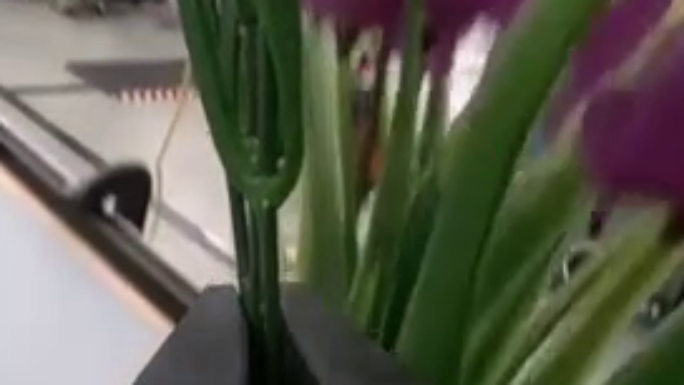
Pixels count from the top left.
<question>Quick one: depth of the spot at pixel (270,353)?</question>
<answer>9.0 centimeters.</answer>
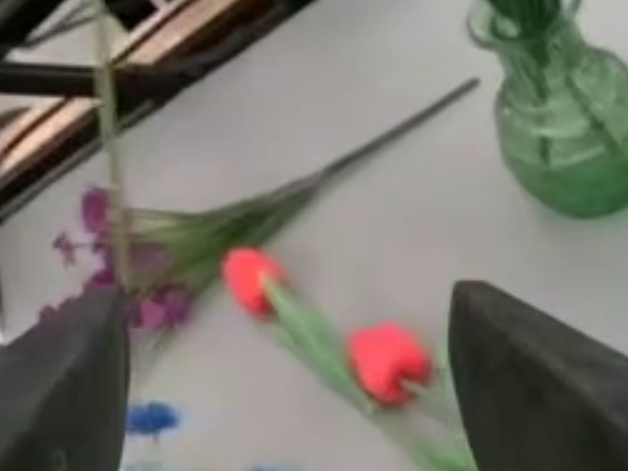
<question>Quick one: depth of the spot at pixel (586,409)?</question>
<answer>7.7 centimeters.</answer>
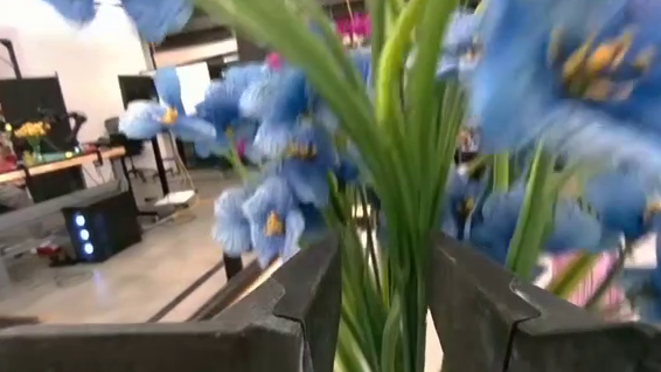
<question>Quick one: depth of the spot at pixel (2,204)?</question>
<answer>292.0 centimeters.</answer>
